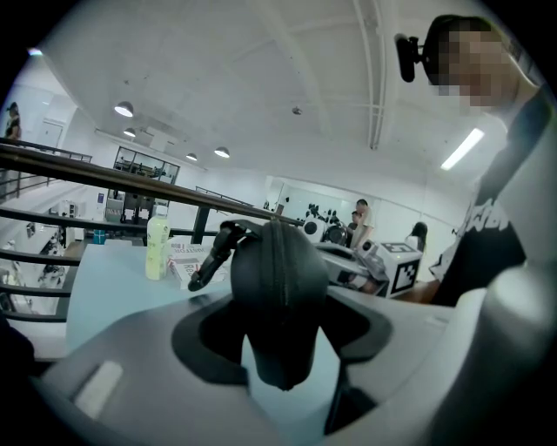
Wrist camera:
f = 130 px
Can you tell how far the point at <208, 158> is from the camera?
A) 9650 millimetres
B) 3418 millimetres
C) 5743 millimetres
C
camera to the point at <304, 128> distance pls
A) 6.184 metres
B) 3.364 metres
B
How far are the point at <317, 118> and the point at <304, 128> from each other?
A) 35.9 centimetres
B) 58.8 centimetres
B
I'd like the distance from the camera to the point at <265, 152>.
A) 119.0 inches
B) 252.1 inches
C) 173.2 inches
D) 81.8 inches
C
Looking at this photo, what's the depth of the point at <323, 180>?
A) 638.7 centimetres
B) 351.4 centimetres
B
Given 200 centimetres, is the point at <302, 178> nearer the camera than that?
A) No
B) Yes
A
